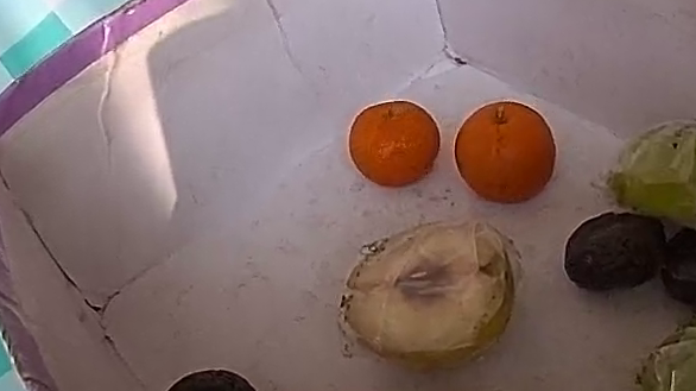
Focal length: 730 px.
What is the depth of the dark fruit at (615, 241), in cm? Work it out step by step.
True size ≈ 2.8 cm
Endpoints: (615, 213), (615, 290)
Size in the image = 290 - 213 = 77 px
Distance = focal length · true size / size in the image = 730 · 2.8 / 77 = 26.5 cm
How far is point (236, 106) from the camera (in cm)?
34.7
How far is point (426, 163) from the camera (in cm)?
34.0
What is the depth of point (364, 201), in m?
0.344
